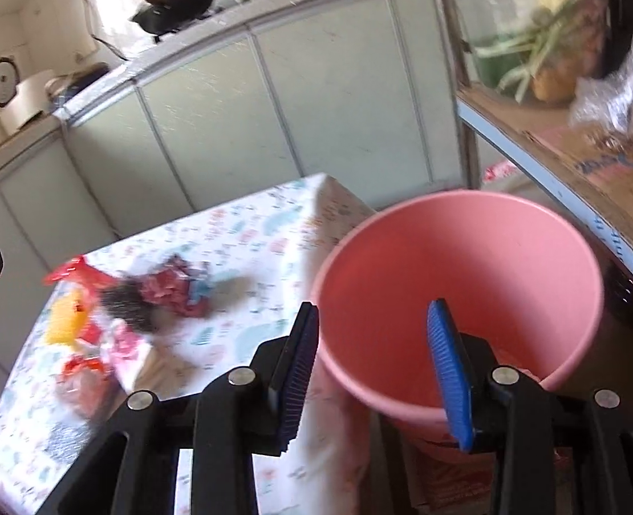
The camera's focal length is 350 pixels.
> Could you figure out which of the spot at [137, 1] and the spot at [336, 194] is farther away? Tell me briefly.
The spot at [137, 1].
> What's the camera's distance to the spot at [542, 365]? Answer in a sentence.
That's 29.4 cm.
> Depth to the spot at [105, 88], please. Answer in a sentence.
The depth is 85.6 cm.
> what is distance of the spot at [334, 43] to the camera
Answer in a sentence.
It's 81.7 cm away.
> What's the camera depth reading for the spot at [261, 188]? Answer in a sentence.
The depth is 109.6 cm.
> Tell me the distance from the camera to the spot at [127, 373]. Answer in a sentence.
I'd estimate 26.8 cm.
